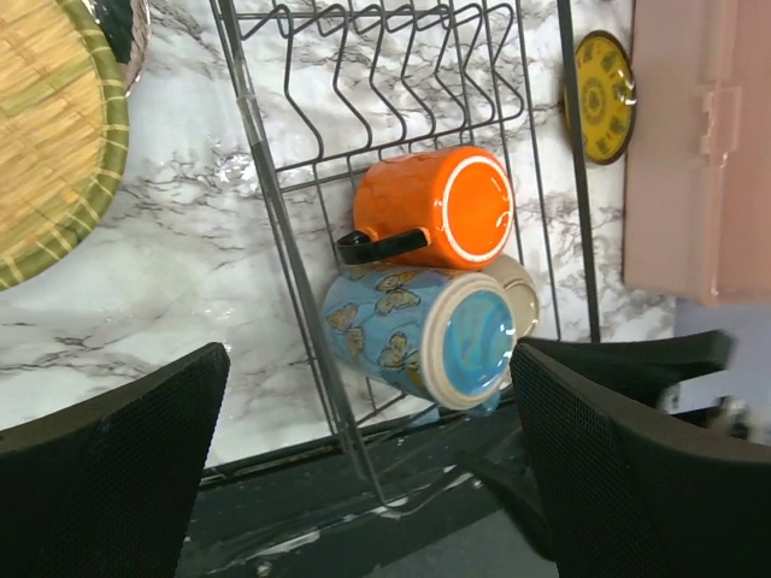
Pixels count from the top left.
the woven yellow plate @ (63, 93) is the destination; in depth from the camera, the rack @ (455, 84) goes closer
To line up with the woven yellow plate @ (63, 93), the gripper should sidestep left.
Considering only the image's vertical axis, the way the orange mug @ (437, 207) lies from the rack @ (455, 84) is down.
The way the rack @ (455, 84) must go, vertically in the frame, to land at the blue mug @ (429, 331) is down.
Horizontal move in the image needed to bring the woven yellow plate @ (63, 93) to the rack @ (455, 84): right.
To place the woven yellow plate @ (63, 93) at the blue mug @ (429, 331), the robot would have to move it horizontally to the right in the image.
